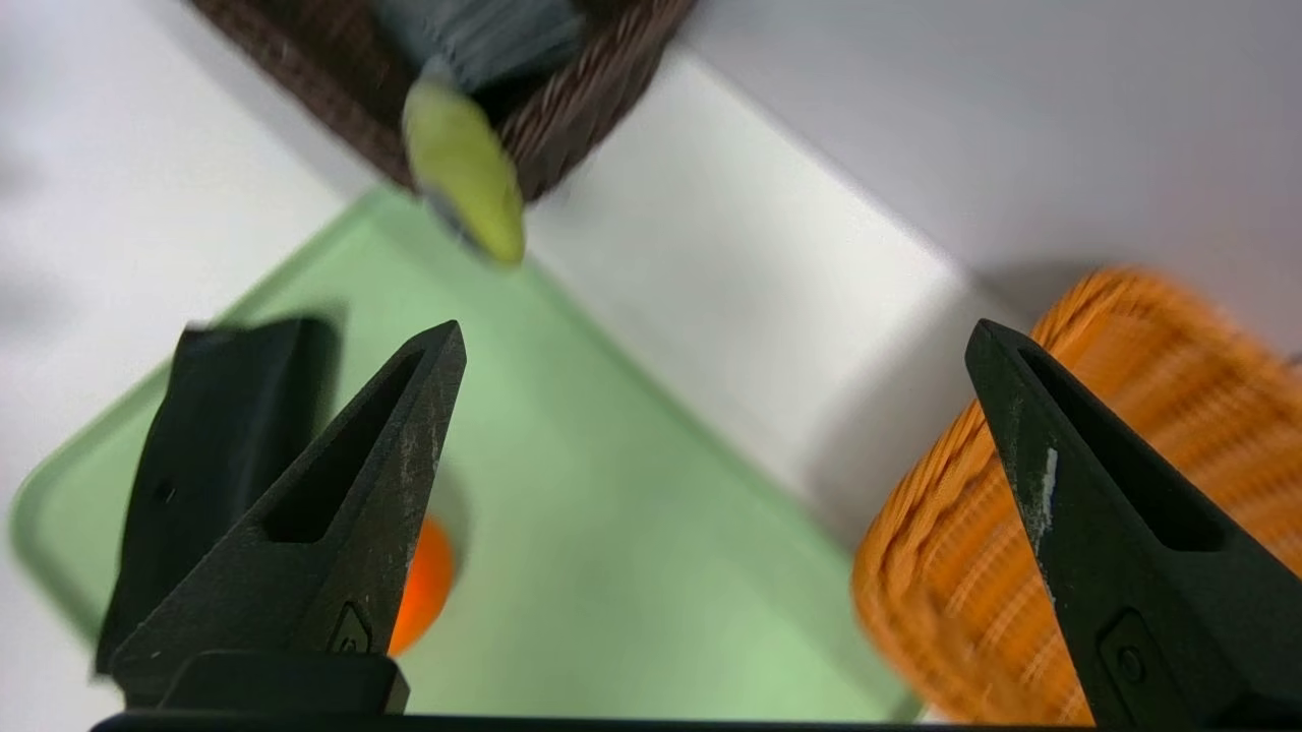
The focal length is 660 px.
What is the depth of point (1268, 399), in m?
0.27
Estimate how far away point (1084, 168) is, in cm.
26.9
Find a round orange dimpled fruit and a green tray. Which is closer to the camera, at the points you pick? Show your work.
Round orange dimpled fruit: at (431, 570), depth ~ 26.8 cm
Green tray: at (648, 603), depth ~ 31.5 cm
Compare the depths: 26.8 < 31.5
Answer: round orange dimpled fruit
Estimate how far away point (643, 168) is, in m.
0.38
